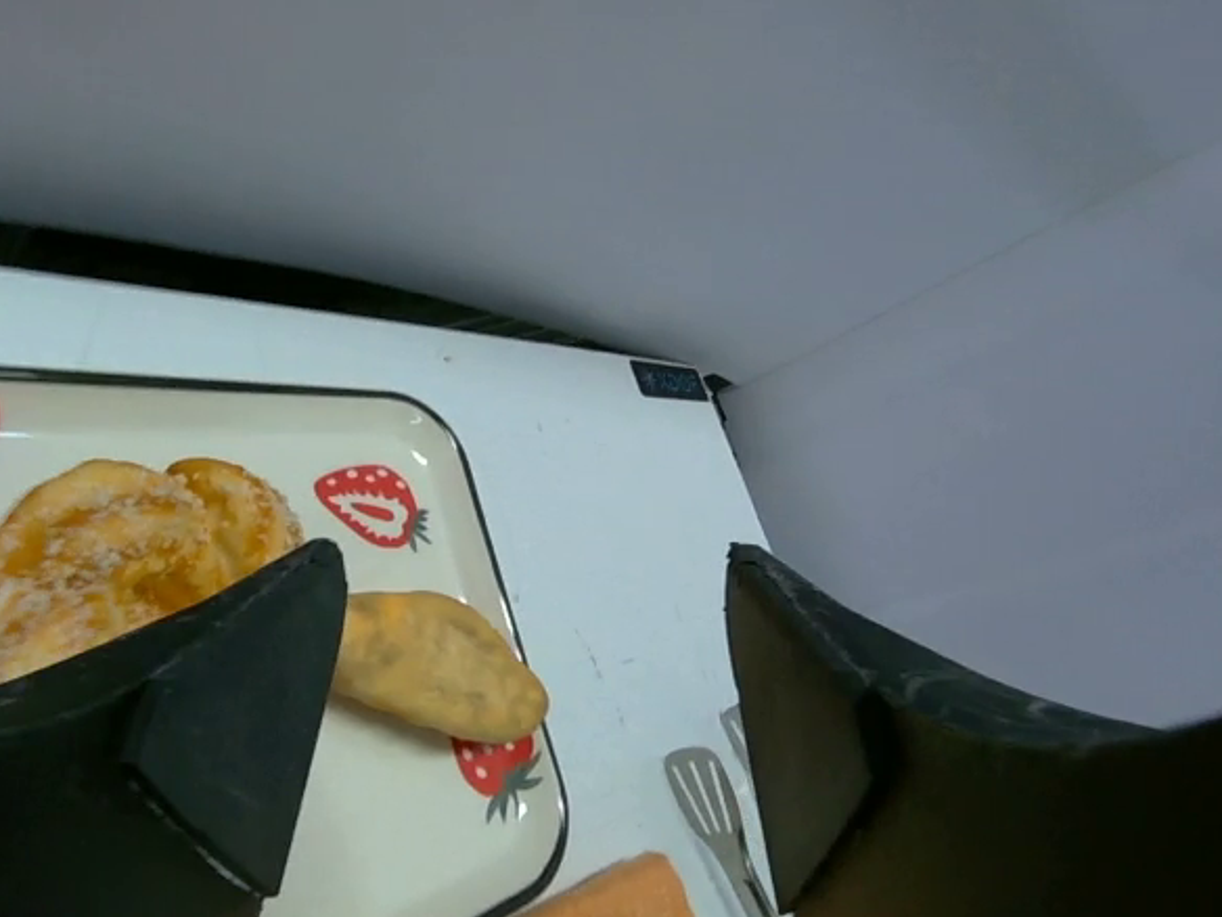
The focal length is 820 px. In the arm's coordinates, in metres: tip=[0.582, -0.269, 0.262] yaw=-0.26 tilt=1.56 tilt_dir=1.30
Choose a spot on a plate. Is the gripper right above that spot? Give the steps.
Plate: at (425, 836)
Where the gripper would land: (79, 812)
Gap right in the image ≈ 0.146 m
Gap up in the image ≈ 0.020 m, ignoring height (the point only appears below the landing spot because of the viewpoint)
Image right, in the arm's axes = (cos(yaw), sin(yaw)) = (cos(-0.26), sin(-0.26)) = (0.966, -0.257)
Image up, in the arm's axes = (-sin(yaw), cos(yaw)) = (0.257, 0.966)
Move = gap right × image right + gap up × image up = 0.146 × (0.966, -0.257) + 0.020 × (0.257, 0.966) = (0.146, -0.018) m
Goal = tip + move = (0.582, -0.269) + (0.146, -0.018) = (0.728, -0.287) m
Distance to move = √(0.146² + (-0.018)²) = 0.147 m
Lined up (within 0.02 m)? 0.147 ≥ 0.02, so no
